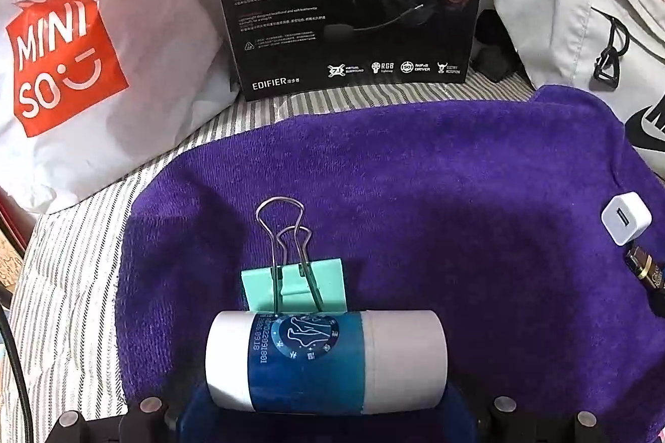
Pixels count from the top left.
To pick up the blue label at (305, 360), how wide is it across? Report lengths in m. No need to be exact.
0.03 metres
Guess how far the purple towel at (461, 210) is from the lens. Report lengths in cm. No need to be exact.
16 centimetres
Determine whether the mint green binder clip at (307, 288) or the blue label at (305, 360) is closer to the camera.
the blue label
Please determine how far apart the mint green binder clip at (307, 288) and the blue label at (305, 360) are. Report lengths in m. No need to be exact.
0.04 metres
